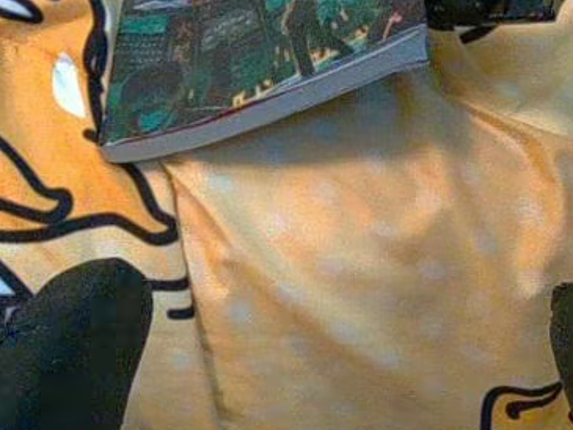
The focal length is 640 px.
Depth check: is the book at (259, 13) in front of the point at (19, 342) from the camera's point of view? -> no
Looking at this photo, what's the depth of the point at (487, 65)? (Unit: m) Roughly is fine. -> 0.29 metres
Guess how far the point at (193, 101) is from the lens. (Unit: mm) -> 265 millimetres
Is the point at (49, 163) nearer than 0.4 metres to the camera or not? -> yes
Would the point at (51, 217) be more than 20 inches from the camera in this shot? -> no
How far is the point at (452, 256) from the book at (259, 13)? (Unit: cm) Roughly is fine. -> 13 centimetres
